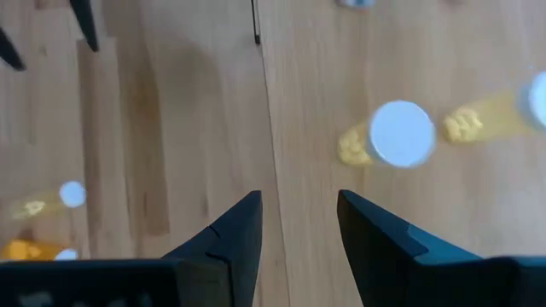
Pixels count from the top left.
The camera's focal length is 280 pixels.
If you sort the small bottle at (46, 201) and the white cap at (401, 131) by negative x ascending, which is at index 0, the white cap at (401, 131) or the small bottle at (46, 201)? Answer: the white cap
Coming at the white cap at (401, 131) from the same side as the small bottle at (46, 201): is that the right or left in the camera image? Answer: left
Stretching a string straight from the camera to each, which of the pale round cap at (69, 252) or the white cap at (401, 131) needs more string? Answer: the pale round cap
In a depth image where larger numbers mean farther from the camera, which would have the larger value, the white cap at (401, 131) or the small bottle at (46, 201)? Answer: the small bottle
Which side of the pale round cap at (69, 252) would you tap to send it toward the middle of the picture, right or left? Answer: left
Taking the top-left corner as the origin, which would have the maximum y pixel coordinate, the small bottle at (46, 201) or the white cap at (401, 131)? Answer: the small bottle
